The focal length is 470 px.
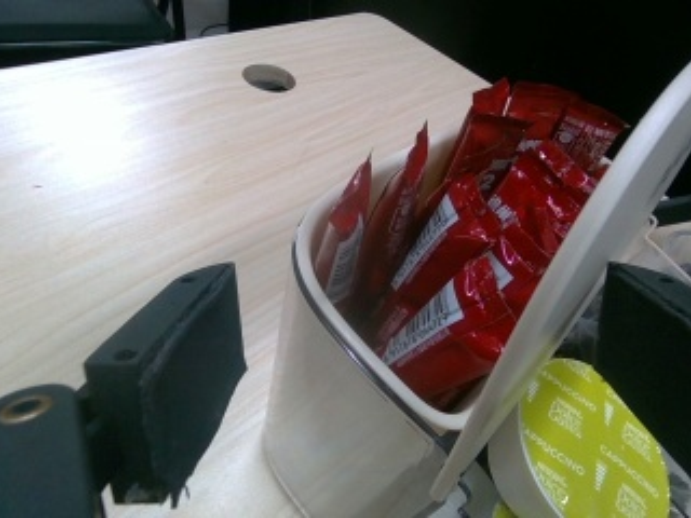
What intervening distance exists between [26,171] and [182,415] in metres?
0.295

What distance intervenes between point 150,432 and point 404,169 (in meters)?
0.090

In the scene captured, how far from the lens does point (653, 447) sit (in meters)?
0.138

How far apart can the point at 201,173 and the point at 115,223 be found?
71 millimetres

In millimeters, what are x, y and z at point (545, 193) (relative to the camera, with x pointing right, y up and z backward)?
(69, 23, -158)

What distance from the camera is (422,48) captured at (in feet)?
1.886

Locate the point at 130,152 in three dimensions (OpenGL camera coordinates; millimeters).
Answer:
(-149, 75, -335)

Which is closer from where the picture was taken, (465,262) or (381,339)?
(465,262)

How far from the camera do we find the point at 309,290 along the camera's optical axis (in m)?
0.119

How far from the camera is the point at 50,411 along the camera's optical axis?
63 mm

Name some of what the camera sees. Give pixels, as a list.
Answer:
- lid (614,216)

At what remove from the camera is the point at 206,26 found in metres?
1.587

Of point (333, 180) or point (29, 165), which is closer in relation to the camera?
point (29, 165)

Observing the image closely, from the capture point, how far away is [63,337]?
0.238 meters

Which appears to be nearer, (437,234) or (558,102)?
(437,234)

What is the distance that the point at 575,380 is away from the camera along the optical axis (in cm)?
14.1

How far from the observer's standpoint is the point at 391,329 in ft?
0.506

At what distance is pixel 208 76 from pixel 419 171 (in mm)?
347
